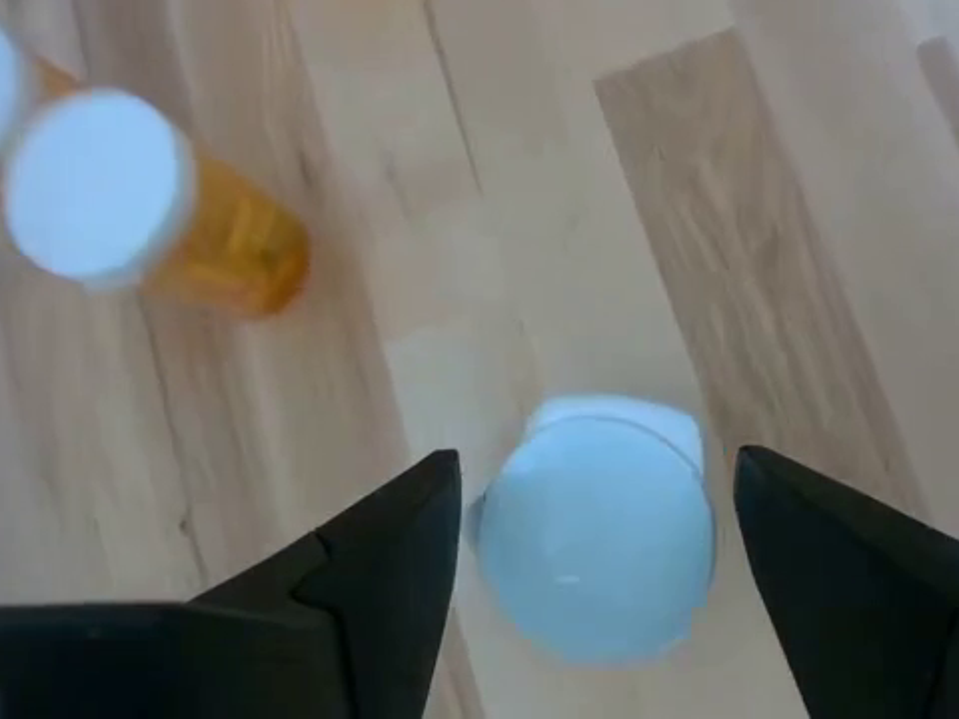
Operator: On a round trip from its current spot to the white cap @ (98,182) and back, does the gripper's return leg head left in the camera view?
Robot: no
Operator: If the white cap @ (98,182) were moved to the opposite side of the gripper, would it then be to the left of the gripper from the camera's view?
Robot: no
